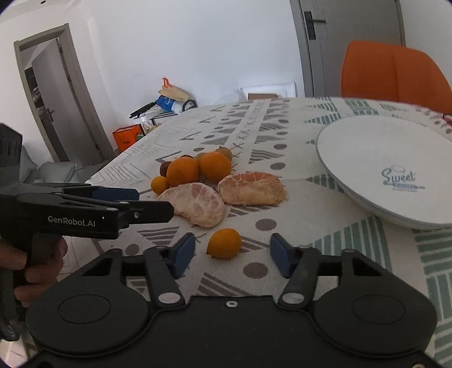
Need the farther of the small orange fruit at column 225, row 243 and the white plate at column 393, row 165 from the camera.
The white plate

Is the breadth of the small orange fruit at column 225, row 243 smaller than 1 centimeter? Reply YES or NO.
NO

